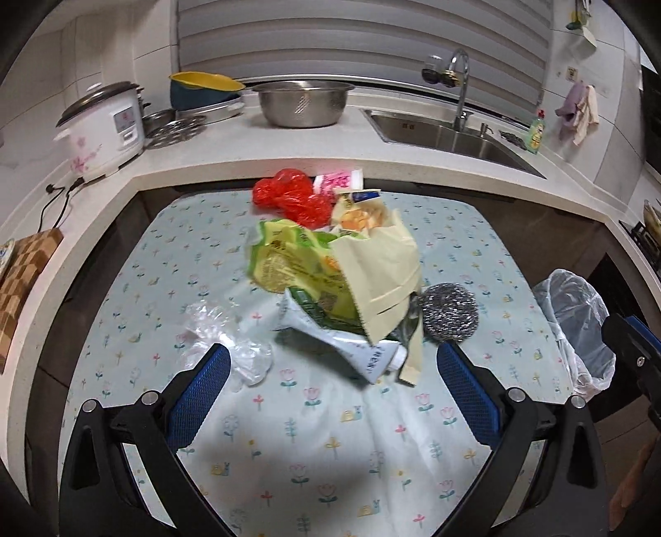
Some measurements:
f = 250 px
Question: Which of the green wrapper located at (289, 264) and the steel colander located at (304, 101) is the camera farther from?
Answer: steel colander

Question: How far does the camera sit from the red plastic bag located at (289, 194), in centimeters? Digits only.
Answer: 36.5

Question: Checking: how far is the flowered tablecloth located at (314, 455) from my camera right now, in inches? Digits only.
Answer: 7.1

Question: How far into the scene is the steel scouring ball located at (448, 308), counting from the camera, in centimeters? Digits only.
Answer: 25.2

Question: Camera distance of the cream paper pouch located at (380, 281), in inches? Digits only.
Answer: 7.7

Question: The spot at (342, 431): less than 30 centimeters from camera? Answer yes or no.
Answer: Yes.

